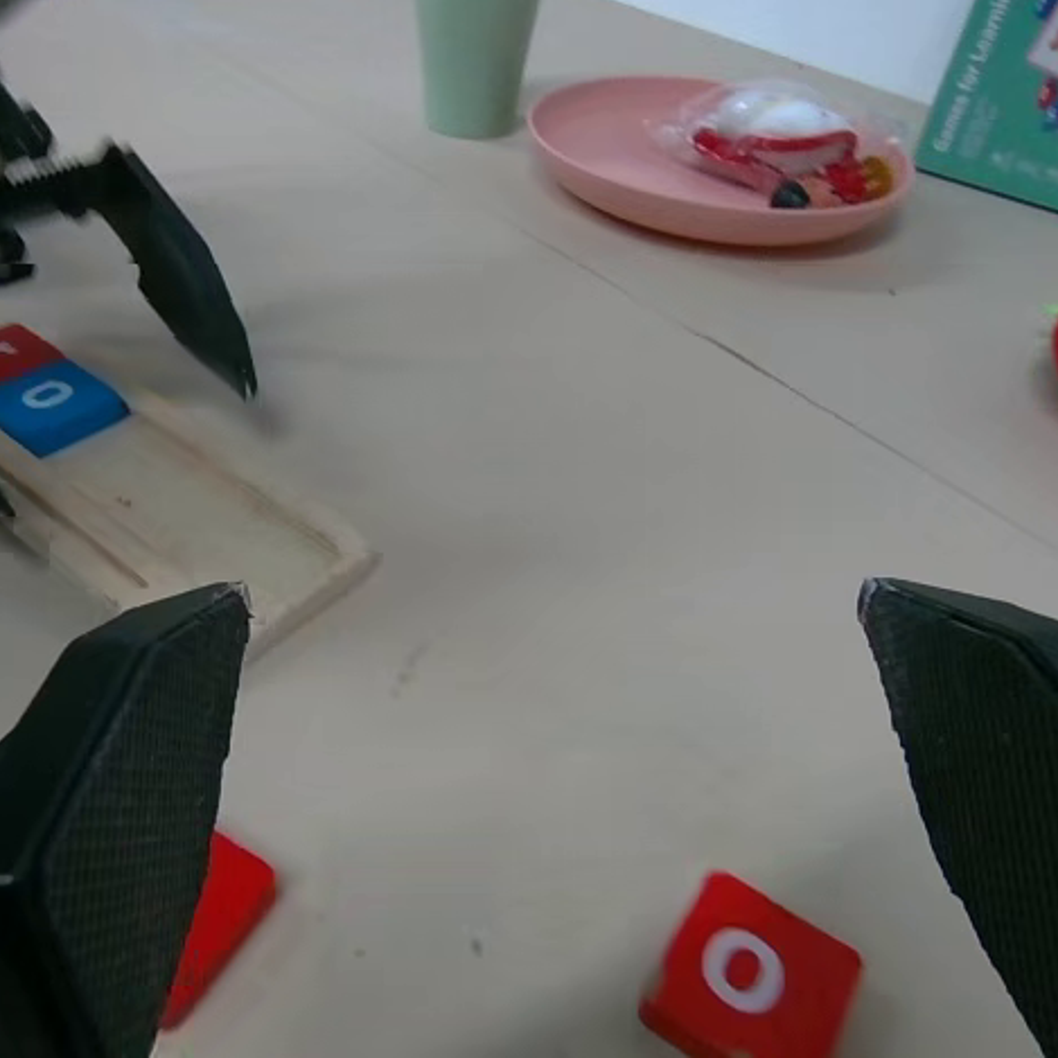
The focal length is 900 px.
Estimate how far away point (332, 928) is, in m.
0.160
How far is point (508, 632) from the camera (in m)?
0.215
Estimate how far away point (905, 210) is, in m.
0.436
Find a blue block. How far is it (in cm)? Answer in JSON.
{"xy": [55, 404], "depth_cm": 25.9}
